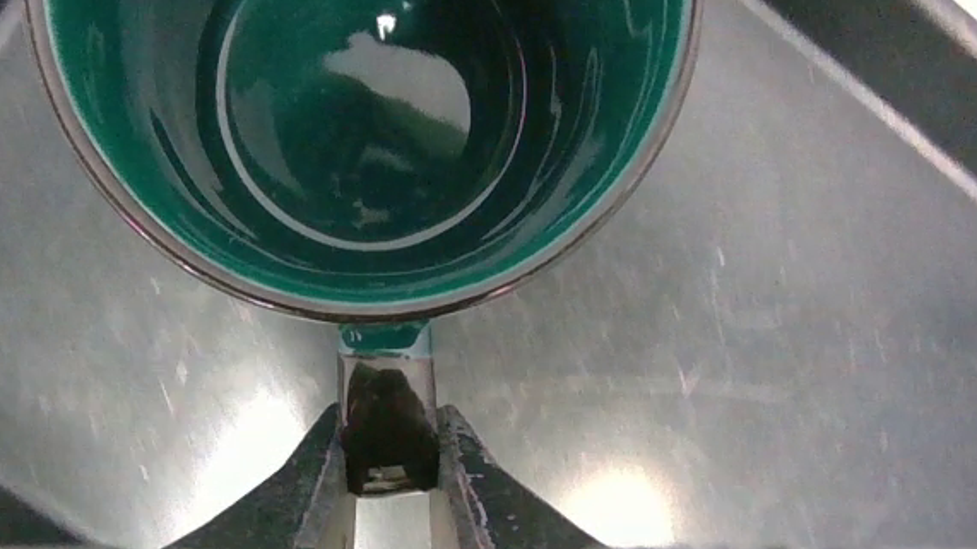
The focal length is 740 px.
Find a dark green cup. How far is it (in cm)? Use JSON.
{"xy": [367, 89], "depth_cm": 15.5}
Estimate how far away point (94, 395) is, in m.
0.191
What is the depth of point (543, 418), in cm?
19.2
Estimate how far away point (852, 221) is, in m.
0.184
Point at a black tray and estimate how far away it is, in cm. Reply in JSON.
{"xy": [799, 371], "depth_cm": 18.9}
